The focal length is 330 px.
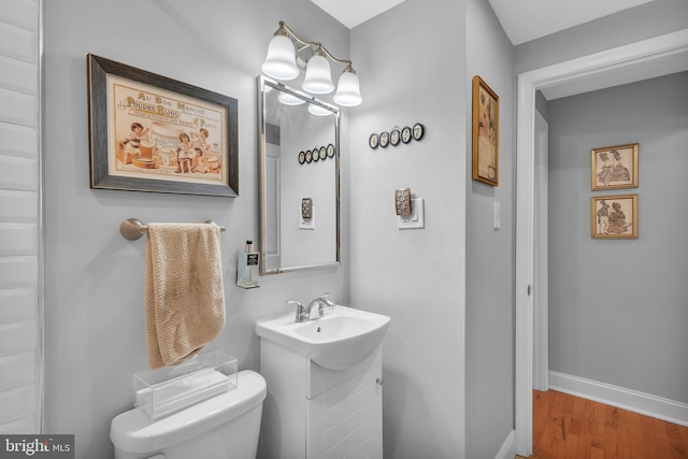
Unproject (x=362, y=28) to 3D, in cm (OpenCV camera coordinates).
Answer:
(10, -111, 182)

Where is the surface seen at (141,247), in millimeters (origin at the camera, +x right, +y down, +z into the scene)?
(-659, 59, 1069)

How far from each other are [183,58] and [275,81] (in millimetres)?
402

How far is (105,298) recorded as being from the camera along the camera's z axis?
100 centimetres

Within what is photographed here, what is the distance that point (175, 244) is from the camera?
102cm

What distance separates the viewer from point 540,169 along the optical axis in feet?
8.94

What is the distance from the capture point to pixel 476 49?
1524mm

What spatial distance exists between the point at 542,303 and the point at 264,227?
2498 millimetres

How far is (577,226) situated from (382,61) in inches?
82.8

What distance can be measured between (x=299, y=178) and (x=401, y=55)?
0.81m

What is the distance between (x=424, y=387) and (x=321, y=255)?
81cm

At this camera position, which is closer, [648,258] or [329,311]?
[329,311]

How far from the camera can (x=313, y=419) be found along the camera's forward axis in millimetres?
1200

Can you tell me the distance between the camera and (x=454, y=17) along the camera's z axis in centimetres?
146

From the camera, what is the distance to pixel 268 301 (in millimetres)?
1451

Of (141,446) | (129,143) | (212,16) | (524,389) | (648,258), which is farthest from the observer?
(648,258)

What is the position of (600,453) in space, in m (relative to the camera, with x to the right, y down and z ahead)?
(1.54, 1.34, 1.97)

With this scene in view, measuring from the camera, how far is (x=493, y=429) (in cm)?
173

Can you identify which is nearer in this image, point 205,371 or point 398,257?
point 205,371

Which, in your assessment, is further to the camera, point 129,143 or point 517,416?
point 517,416

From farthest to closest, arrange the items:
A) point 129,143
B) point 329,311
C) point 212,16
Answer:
point 329,311 > point 212,16 > point 129,143

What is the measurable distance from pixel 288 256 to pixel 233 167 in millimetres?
480

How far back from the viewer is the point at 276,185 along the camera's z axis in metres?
1.49
